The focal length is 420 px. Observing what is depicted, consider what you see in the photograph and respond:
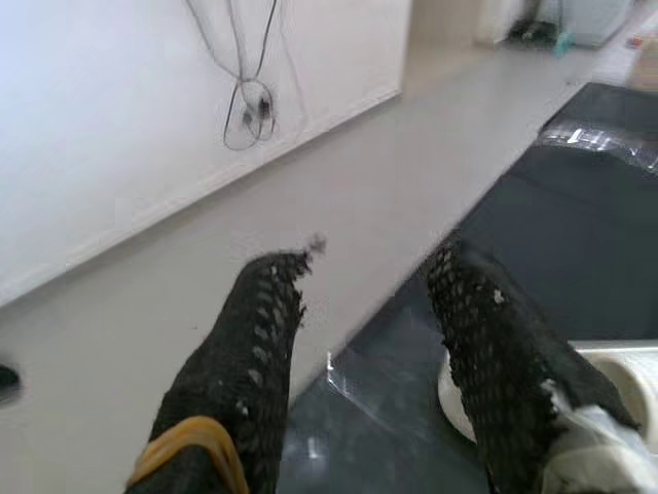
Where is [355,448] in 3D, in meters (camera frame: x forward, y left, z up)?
(0.268, -0.017, -0.132)

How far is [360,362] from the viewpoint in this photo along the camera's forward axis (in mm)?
320

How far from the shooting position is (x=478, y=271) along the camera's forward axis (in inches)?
3.20

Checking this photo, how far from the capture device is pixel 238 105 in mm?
1406

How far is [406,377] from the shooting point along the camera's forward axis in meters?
0.303

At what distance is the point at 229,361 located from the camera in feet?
0.217

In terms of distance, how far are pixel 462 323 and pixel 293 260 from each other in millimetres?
41

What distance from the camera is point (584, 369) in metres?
0.065

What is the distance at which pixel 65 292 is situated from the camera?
0.950 meters

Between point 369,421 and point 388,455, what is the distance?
0.082 ft

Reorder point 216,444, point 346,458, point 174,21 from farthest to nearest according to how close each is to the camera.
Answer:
point 174,21
point 346,458
point 216,444

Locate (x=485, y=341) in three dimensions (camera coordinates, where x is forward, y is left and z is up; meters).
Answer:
(0.071, -0.027, -0.017)

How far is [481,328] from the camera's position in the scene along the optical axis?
7.3 centimetres

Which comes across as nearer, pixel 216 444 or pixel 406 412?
pixel 216 444

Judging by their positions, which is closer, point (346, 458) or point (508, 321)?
point (508, 321)

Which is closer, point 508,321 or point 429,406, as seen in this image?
point 508,321

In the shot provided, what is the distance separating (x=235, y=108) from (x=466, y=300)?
1448 mm

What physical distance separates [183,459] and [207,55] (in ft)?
3.634

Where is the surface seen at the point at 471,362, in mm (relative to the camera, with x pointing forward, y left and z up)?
(75, -26, -21)

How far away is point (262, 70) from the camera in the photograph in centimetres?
140.6

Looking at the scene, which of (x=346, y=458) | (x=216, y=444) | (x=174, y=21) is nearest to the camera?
(x=216, y=444)

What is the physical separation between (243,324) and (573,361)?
0.174 ft

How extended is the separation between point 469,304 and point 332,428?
0.760 feet
